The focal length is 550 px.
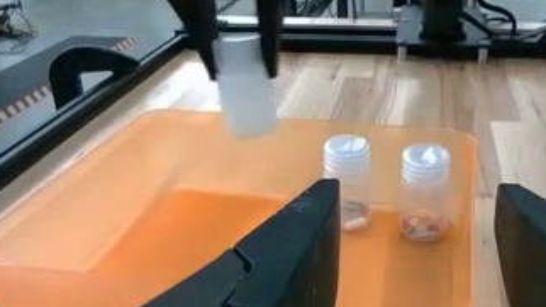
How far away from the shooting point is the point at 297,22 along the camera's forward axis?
82.9cm

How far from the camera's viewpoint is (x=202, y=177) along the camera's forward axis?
18.31 inches

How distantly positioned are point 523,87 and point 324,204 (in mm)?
580

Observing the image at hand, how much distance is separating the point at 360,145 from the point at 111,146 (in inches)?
6.84

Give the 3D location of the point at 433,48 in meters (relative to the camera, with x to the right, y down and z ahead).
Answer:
(0.214, -0.140, 0.704)

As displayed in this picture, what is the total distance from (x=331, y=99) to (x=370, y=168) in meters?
0.224

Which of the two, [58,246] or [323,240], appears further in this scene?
[58,246]

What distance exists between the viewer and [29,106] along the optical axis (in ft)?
9.162

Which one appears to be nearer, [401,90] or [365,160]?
[365,160]

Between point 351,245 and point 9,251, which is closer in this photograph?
point 9,251

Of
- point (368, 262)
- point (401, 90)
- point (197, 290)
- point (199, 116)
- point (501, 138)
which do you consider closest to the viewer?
point (197, 290)

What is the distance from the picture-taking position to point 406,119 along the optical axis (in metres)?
0.549

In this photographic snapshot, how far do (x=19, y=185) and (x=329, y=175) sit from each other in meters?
0.269

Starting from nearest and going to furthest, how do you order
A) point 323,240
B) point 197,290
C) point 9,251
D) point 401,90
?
point 197,290, point 323,240, point 9,251, point 401,90

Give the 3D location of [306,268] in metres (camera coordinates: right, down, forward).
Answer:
(0.005, 0.016, 0.080)

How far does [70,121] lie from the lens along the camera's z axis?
0.586 metres

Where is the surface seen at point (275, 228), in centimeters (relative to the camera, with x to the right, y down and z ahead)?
(0.1, 1.1, 8.7)

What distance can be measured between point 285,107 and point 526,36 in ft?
1.168

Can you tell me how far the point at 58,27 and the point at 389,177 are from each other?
3.633 meters

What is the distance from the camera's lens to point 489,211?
1.304ft

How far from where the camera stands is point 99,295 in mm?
281

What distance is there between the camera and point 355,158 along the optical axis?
0.373 m

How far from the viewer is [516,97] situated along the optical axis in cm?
57.3
